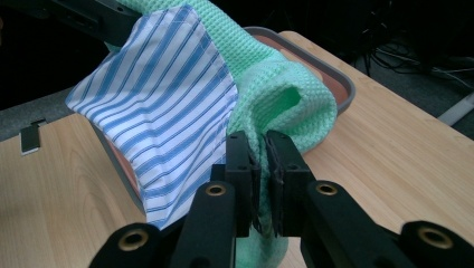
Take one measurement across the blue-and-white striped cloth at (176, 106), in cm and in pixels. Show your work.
Real span ≈ 6.2 cm
Edges: (118, 147), (228, 71)
Apparent span = √((228 − 118)² + (147 − 71)²) = 134 px
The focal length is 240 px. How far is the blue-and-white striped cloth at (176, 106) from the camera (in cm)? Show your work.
Distance from the camera = focal length × real span ÷ apparent span = 240 × 6.2 ÷ 134 = 11.1 cm
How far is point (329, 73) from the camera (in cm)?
30.9
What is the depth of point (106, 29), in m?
0.129
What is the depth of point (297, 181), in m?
0.072
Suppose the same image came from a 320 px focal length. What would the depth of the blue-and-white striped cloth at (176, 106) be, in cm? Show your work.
Distance from the camera = focal length × real span ÷ apparent span = 320 × 6.2 ÷ 134 = 14.8 cm
